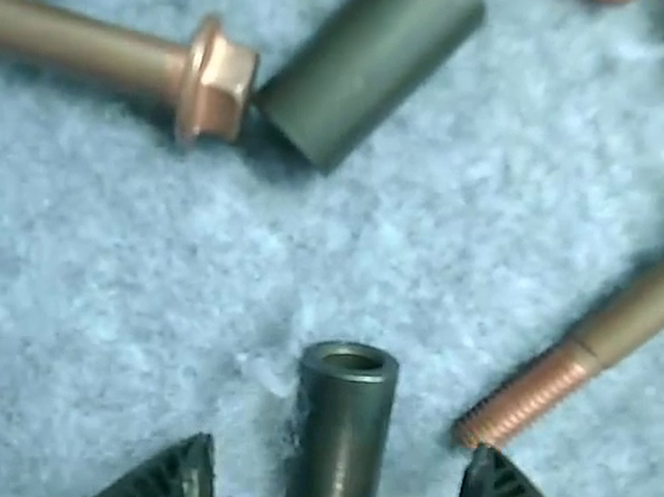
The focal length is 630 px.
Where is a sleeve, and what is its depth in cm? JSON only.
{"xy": [342, 438], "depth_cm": 11.2}
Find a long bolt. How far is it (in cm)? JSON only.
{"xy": [63, 42], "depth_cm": 9.7}
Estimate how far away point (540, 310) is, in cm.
12.1
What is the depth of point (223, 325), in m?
0.120
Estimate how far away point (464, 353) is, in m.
0.124
